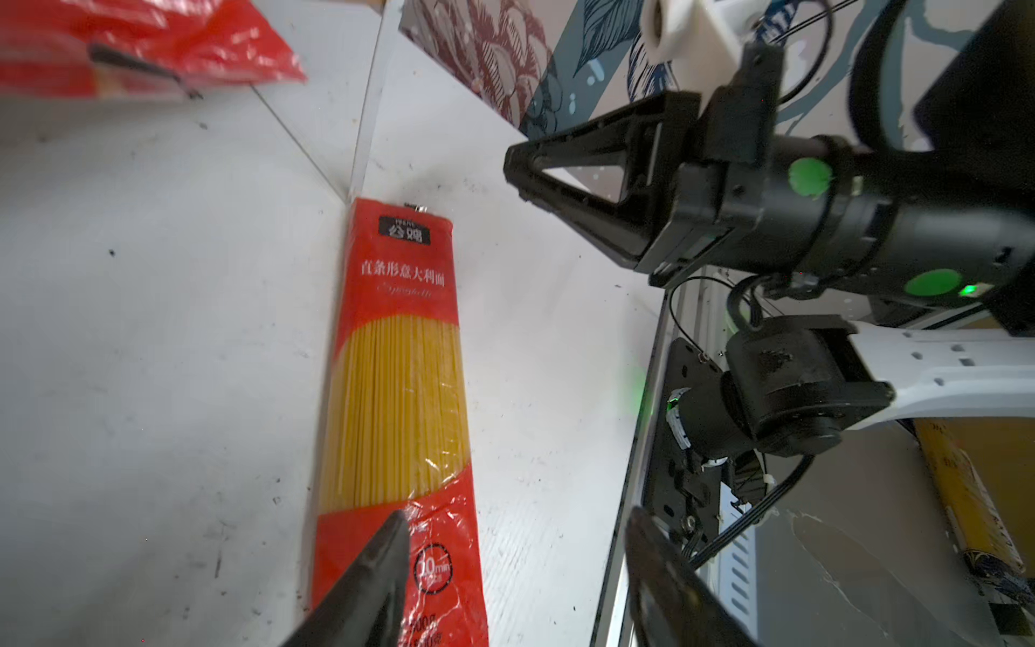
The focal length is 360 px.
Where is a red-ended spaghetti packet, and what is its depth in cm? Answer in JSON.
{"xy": [397, 448], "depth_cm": 21.0}
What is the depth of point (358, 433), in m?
0.208
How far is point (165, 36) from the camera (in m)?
0.093
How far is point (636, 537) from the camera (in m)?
0.084
